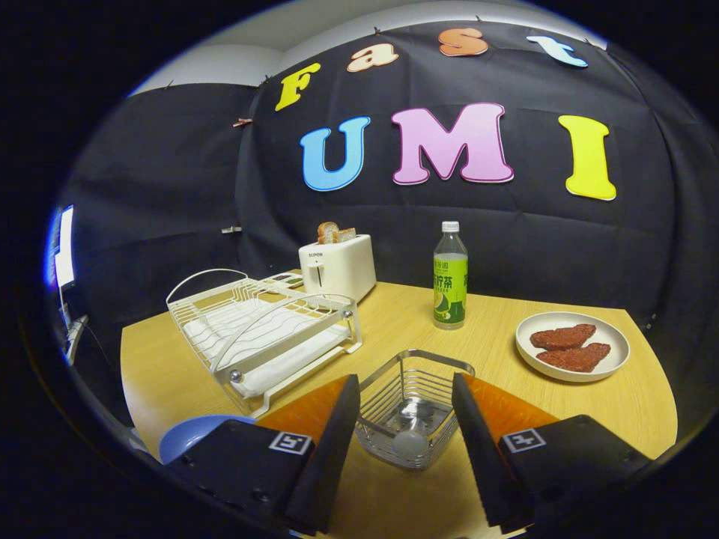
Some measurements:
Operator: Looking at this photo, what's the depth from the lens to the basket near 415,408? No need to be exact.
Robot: It's 21 cm away.
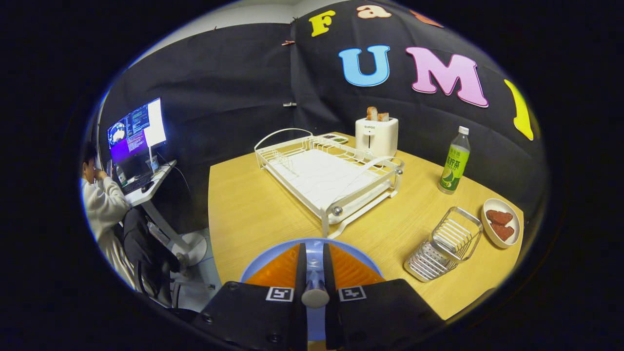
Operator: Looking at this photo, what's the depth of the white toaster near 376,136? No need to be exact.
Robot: It's 44 cm away.
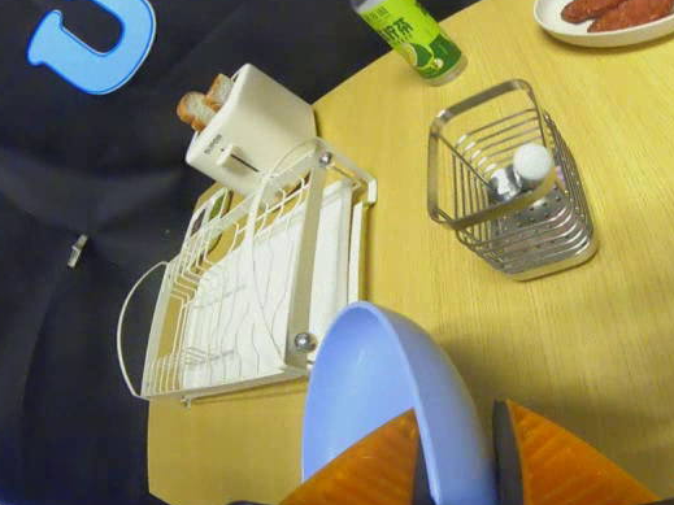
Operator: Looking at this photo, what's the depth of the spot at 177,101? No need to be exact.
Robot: It's 80 cm away.
